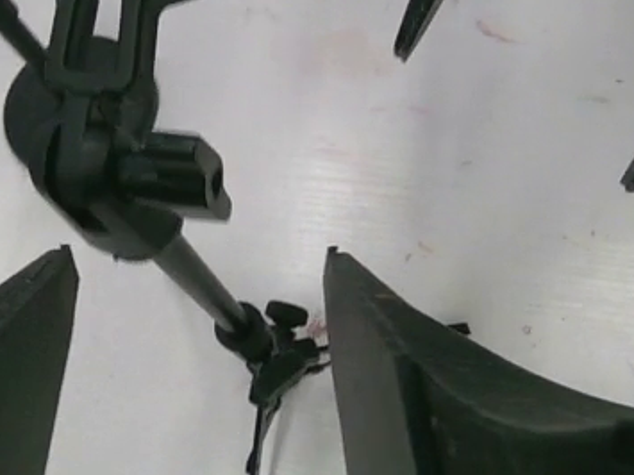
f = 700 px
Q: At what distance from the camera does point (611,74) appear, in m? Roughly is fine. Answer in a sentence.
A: The camera sees point (611,74) at a depth of 0.46 m.
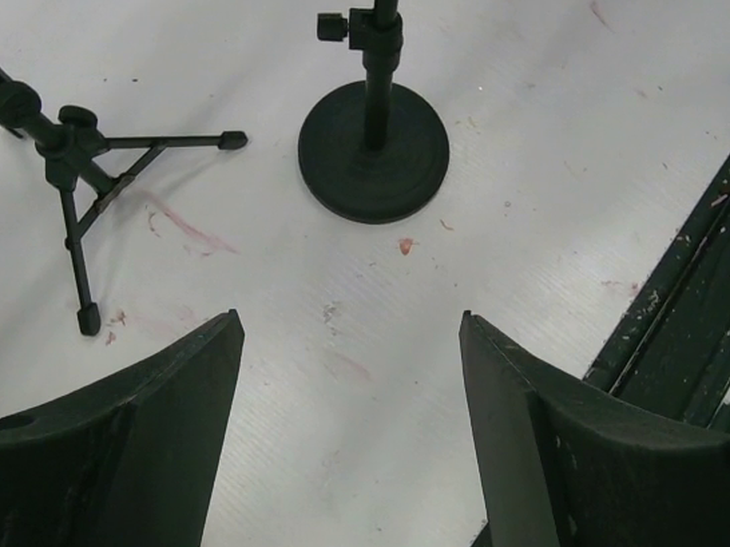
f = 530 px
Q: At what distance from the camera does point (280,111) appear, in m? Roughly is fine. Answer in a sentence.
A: The camera sees point (280,111) at a depth of 0.41 m.
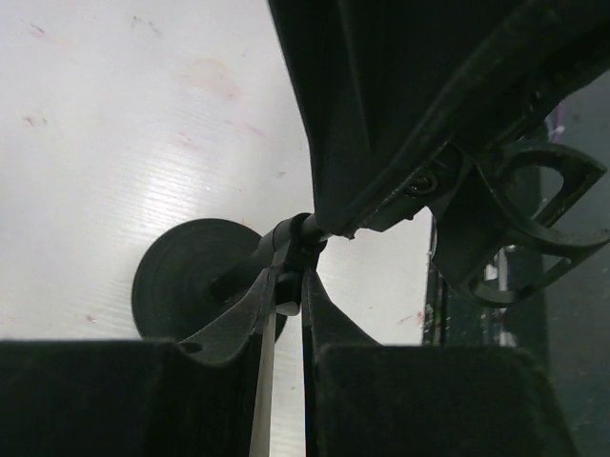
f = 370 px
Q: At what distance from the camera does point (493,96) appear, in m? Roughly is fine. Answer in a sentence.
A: The camera sees point (493,96) at a depth of 0.07 m.
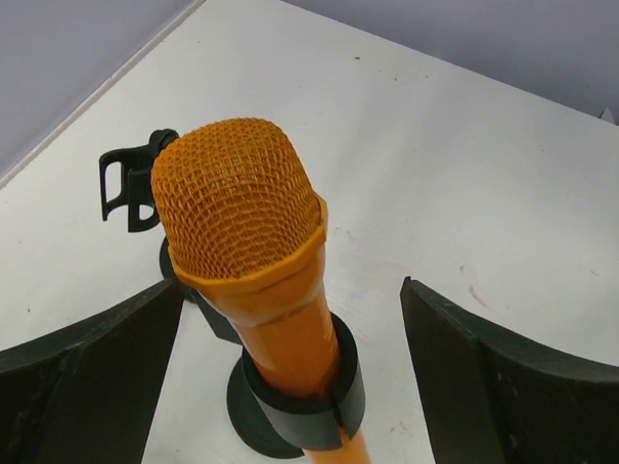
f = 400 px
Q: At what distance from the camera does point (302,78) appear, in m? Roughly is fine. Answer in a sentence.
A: The camera sees point (302,78) at a depth of 0.58 m.
